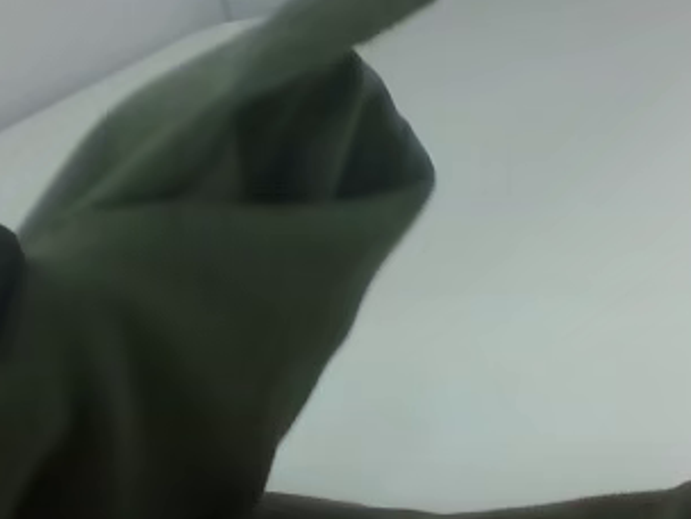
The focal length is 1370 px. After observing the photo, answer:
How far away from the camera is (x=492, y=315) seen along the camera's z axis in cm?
52.4

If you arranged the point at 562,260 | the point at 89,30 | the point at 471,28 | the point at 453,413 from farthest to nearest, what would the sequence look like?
the point at 89,30
the point at 471,28
the point at 562,260
the point at 453,413

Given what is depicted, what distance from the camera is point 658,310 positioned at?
0.491m

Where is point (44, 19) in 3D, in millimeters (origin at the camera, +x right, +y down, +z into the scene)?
(-257, -205, 1178)

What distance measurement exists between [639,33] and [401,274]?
35.5cm

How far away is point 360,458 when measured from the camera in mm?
441

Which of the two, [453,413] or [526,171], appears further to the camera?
[526,171]

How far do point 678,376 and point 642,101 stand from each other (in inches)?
12.77

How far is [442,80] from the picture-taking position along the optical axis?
89.2cm

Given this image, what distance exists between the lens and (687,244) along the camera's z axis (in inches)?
21.27

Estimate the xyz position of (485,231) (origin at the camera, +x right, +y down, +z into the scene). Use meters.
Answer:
(0.061, -0.012, 0.614)

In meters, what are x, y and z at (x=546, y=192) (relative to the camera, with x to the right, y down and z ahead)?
(0.092, -0.030, 0.641)

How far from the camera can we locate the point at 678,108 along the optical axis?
70.7 centimetres

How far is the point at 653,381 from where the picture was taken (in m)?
0.441

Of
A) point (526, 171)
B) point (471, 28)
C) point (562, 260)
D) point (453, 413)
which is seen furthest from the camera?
point (471, 28)

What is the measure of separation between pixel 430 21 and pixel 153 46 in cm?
32.3

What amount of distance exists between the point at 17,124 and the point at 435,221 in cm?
61.5

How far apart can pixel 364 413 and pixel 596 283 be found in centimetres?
11.3

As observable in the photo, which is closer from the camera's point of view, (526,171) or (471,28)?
(526,171)

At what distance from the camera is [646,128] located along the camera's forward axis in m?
0.692

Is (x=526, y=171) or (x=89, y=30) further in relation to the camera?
(x=89, y=30)

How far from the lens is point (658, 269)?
52.3cm

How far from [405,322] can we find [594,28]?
1.431 ft
